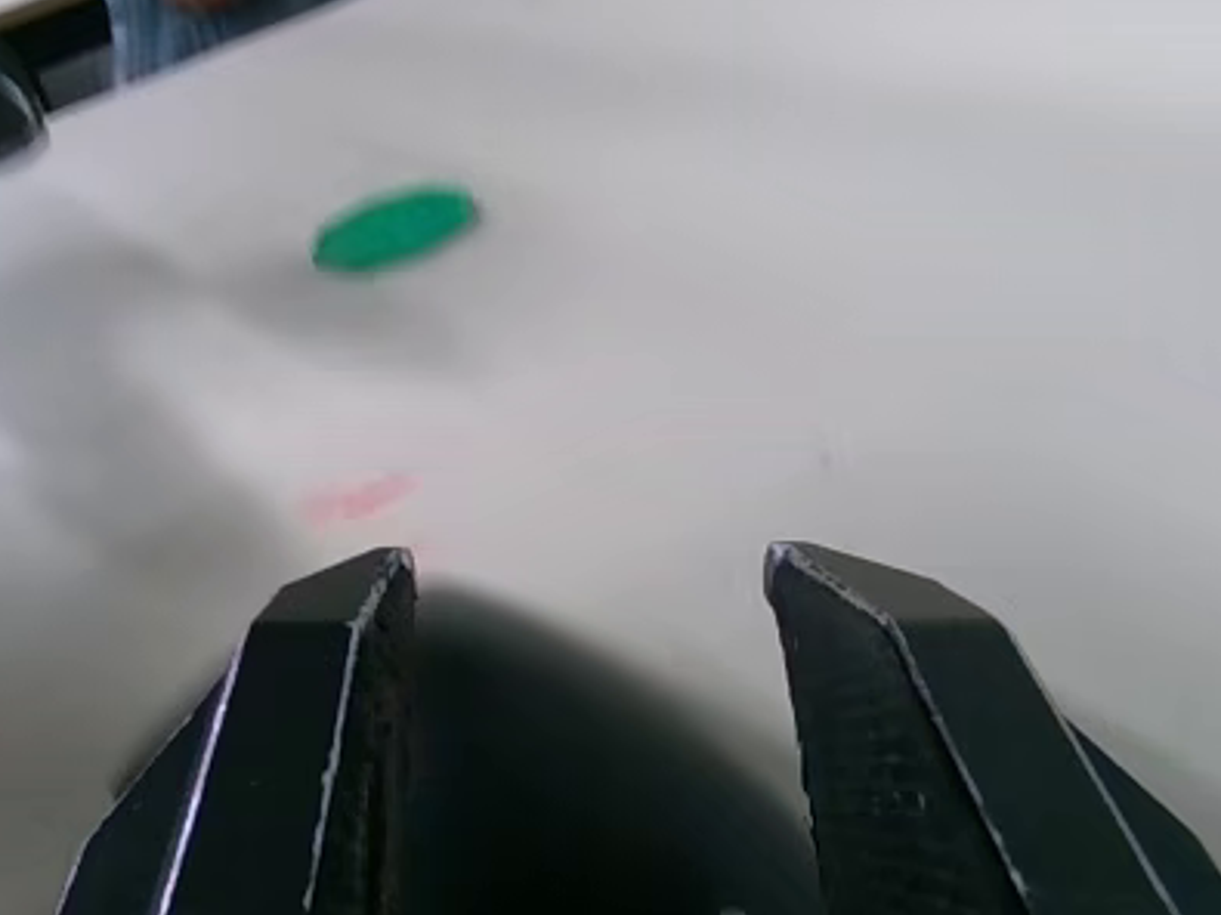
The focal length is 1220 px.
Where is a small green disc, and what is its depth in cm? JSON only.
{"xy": [394, 227], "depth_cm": 36.8}
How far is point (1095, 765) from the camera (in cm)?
6.6
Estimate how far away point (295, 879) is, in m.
0.061
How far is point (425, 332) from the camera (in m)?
0.300
